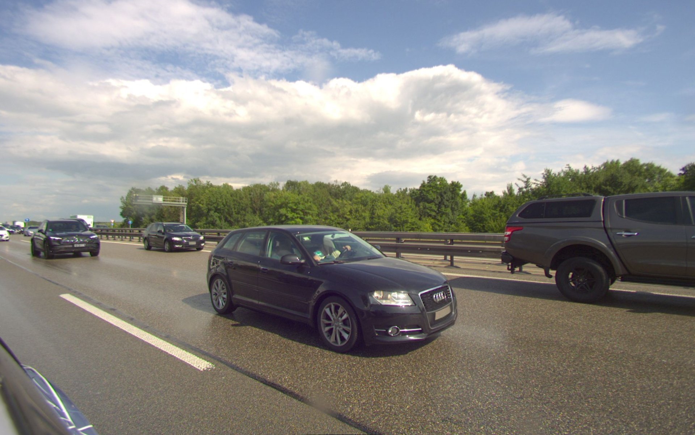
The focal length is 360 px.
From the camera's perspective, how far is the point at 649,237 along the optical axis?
5.66m

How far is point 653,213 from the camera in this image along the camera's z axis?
223 inches

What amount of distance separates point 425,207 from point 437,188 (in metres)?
4.70

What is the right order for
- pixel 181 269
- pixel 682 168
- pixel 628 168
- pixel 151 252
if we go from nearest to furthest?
pixel 181 269, pixel 151 252, pixel 682 168, pixel 628 168

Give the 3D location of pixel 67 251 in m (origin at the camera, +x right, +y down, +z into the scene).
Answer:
(-11.81, 1.48, 15.51)

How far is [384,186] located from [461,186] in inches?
592

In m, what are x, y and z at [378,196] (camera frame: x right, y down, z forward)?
(6.85, -3.72, 68.75)

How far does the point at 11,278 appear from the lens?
995 centimetres

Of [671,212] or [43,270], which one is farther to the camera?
[43,270]

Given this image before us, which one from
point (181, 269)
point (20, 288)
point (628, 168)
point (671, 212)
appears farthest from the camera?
point (628, 168)

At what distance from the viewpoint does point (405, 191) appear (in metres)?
73.2

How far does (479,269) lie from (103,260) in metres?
14.6

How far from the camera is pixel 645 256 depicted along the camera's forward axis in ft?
18.6

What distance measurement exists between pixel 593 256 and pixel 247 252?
224 inches

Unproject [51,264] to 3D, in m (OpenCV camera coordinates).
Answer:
(-10.56, 1.71, 13.14)

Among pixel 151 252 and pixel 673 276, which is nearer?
pixel 673 276

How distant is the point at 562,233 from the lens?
641cm

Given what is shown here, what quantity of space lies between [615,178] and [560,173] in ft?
21.3

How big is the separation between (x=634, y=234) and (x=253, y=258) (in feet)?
19.6

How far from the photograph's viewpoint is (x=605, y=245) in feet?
19.7

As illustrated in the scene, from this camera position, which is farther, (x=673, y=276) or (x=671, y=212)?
(x=671, y=212)

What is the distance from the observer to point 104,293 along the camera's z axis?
756cm

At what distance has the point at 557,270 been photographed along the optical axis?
656 cm
